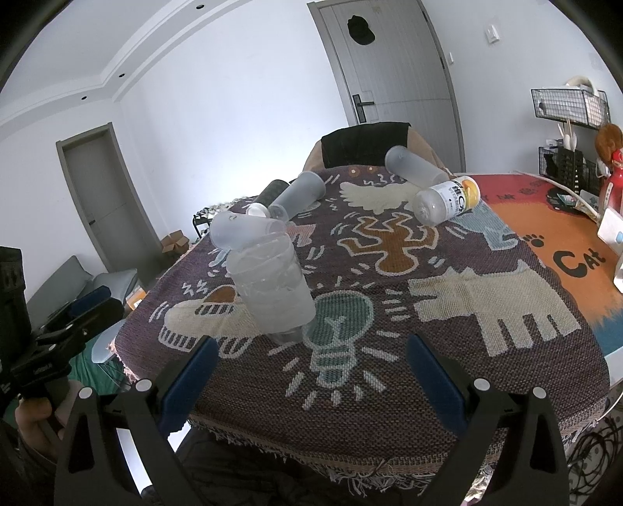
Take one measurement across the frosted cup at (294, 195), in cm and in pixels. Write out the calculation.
Actual size ≈ 6.8 cm
Opposite edges: (287, 188), (306, 207)
Apparent size = sqrt((306 - 287)^2 + (207 - 188)^2) = 27 px
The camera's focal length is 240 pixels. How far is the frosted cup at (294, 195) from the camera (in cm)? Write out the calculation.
Depth = focal length * actual size / apparent size = 240 * 6.8 / 27 = 60.4 cm
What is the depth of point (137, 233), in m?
2.25
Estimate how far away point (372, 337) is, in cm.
22.5
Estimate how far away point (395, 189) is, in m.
0.56
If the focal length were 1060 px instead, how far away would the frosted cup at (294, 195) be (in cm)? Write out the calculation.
Depth = focal length * actual size / apparent size = 1060 * 6.8 / 27 = 267.0 cm
